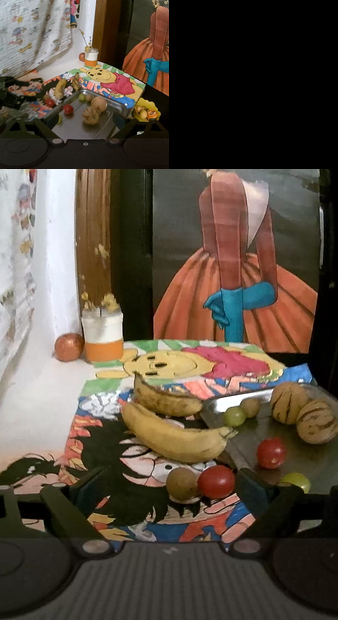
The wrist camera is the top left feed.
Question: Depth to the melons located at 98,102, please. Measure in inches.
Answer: 11.2 in.

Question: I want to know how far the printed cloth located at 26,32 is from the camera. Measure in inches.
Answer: 13.2 in.

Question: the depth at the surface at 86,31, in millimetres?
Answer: 624 mm.

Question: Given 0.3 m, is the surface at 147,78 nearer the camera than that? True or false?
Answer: False.

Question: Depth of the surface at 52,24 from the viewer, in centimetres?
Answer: 42.2 cm.

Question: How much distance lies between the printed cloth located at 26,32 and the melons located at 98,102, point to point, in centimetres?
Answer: 42.4 cm.

